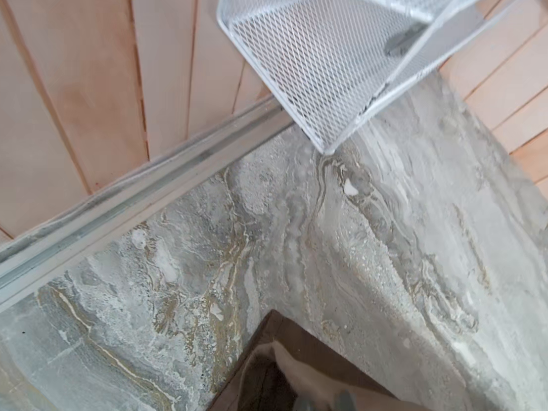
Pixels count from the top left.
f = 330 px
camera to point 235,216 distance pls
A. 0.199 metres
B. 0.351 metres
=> B.
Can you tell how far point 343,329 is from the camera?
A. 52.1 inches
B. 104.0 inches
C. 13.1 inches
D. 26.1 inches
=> C.
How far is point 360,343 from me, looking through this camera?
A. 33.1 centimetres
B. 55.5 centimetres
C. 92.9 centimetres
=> A.
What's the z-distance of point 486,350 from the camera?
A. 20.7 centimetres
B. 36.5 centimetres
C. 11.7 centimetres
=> B.
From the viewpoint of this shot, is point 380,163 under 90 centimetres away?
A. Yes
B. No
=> A.
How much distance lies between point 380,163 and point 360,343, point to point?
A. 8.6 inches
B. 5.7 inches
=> A.
